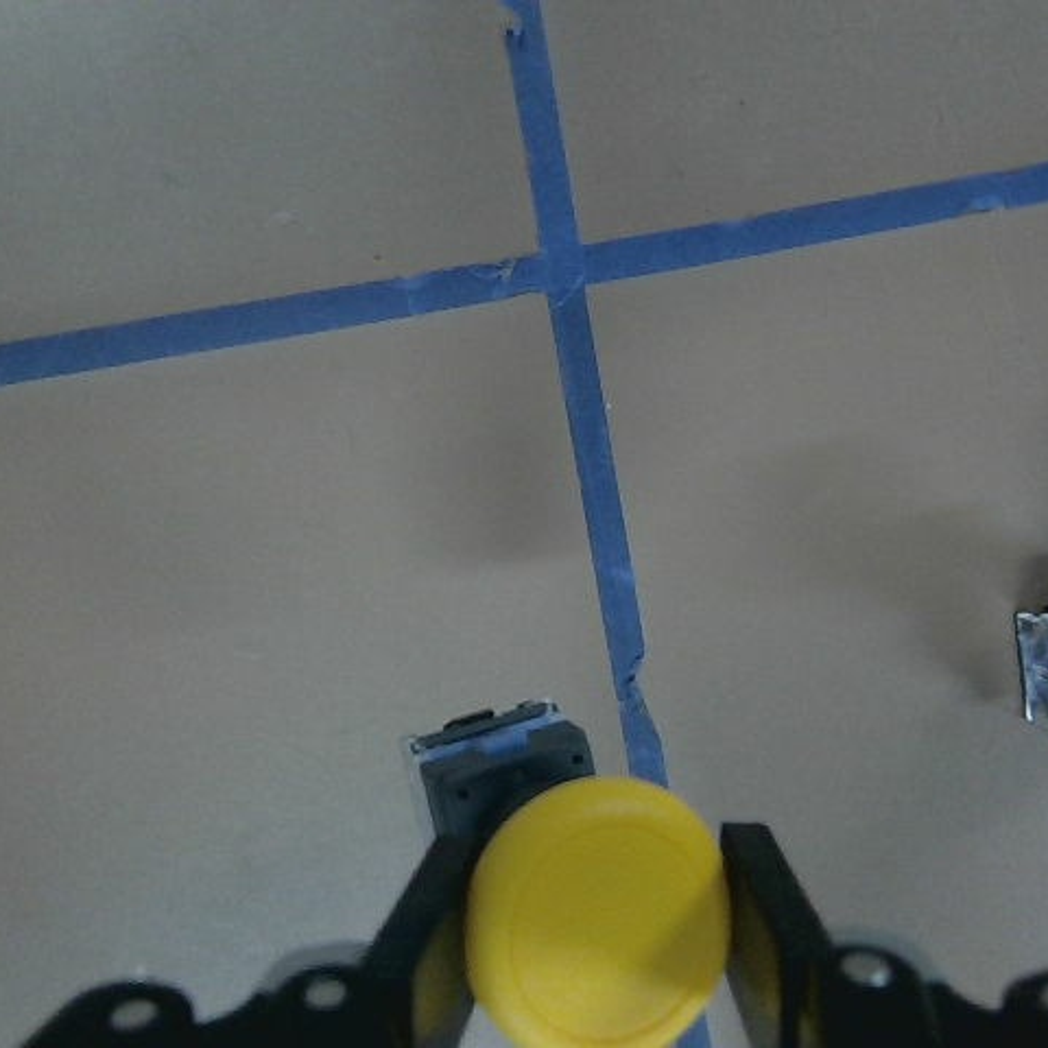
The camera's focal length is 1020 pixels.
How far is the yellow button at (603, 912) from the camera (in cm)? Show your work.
Real size: about 3.6 cm
Endpoints: (468, 912), (728, 912)
Size in the image = 728 - 468 = 260 px
Distance = focal length * real size / size in the image = 1020 * 3.6 / 260 = 14.1 cm
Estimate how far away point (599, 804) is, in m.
0.143
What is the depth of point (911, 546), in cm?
27.5
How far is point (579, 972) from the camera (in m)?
0.138
